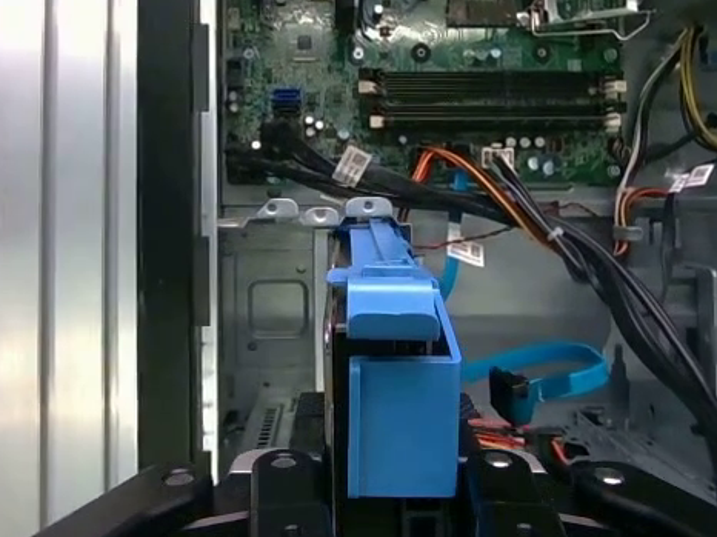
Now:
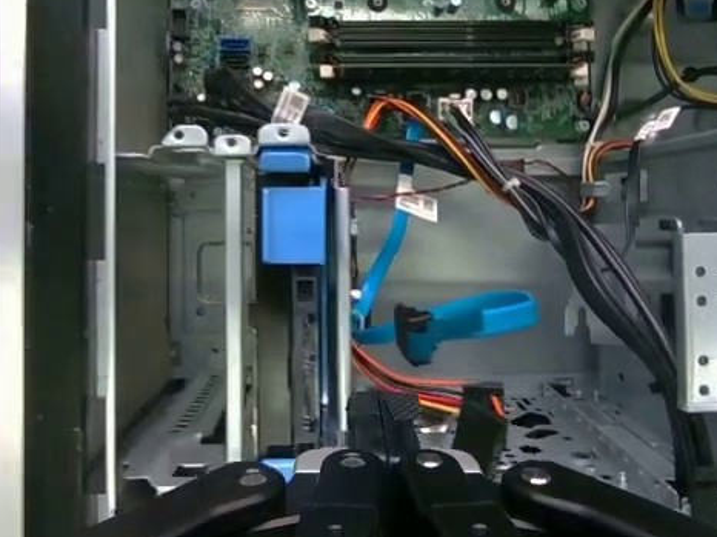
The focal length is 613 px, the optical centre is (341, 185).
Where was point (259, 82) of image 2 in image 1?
[310, 130]
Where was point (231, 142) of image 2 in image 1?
[320, 213]
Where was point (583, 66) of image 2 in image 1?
[617, 118]
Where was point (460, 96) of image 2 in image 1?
[502, 145]
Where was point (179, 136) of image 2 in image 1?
[272, 208]
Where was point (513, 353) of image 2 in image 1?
hidden
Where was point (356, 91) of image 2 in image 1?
[402, 139]
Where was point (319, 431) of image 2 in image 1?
hidden
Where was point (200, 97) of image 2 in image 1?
[255, 145]
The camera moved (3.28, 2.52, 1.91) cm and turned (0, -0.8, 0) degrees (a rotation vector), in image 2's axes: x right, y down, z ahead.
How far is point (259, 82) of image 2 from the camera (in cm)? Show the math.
Match in image 1: (310, 130)
Lens distortion: small
Without the rotation = (310, 130) rotated by (0, 0.8, 0) degrees = (319, 130)
Disparity in x = 319 - 259 = 60 px
Pixels from centre = 319 - 341 = -22 px
Depth = (focal length × move right - pixels from centre × move ahead) / disparity = (613 × 3.28 - (-22) × 1.91) / 60 = (2010.64 - (-42.02)) / 60 = 2052.66 / 60 = 34.2 cm
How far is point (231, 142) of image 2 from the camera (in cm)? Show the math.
Match in image 1: (320, 213)
Lens distortion: small
Without the rotation = (320, 213) rotated by (0, 0.8, 0) degrees = (329, 213)
Disparity in x = 329 - 231 = 98 px
Pixels from centre = 329 - 341 = -12 px
Depth = (focal length × move right - pixels from centre × move ahead) / disparity = (613 × 3.28 - (-12) × 1.91) / 98 = (2010.64 - (-22.92)) / 98 = 2033.56 / 98 = 20.8 cm
